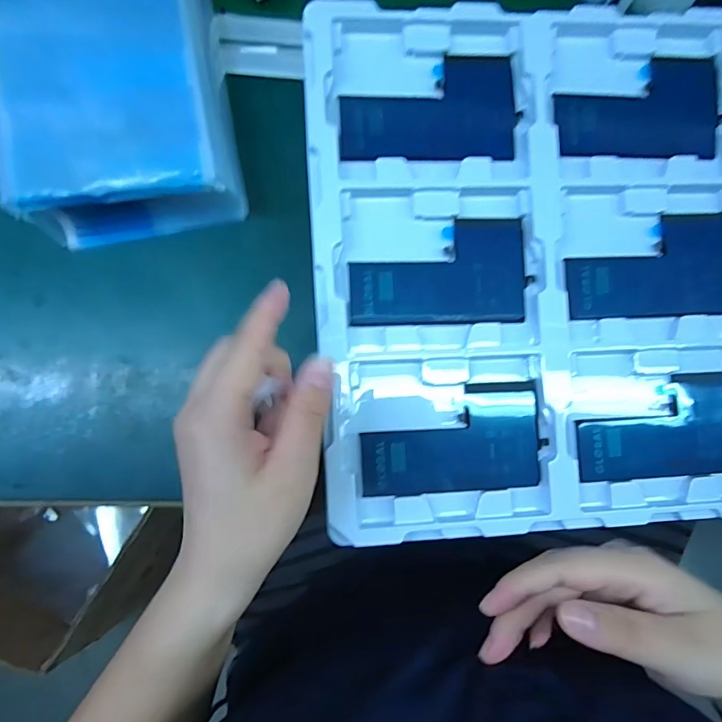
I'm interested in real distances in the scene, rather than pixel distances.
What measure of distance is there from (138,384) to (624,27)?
0.39 m

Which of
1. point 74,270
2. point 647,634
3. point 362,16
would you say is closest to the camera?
point 647,634

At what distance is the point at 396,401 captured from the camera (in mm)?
284

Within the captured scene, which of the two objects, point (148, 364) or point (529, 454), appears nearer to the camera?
point (529, 454)

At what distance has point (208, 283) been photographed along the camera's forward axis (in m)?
0.34

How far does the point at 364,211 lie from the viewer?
0.961 feet

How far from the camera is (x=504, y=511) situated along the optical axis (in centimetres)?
26.7

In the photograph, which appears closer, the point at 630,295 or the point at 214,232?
the point at 630,295

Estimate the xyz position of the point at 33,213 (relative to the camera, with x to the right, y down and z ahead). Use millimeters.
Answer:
(-198, -87, 318)

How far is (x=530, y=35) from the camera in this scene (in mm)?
300

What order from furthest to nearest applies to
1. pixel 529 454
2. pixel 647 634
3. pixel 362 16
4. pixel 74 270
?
pixel 74 270 → pixel 362 16 → pixel 529 454 → pixel 647 634

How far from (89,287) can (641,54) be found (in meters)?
0.39

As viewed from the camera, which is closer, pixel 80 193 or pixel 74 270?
pixel 80 193

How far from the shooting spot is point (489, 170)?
29.4cm

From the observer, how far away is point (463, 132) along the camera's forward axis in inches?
11.78

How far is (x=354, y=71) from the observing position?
0.30 m

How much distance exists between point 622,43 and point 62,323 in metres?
0.41

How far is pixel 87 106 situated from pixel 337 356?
0.700 ft

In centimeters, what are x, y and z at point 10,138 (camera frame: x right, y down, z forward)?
(-20.0, -12.6, 30.6)

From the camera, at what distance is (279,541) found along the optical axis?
0.22m

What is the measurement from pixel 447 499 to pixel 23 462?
0.895ft

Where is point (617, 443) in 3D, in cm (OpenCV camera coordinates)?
(16.0, 5.2, 27.1)

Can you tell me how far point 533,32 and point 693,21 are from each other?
10.7 centimetres
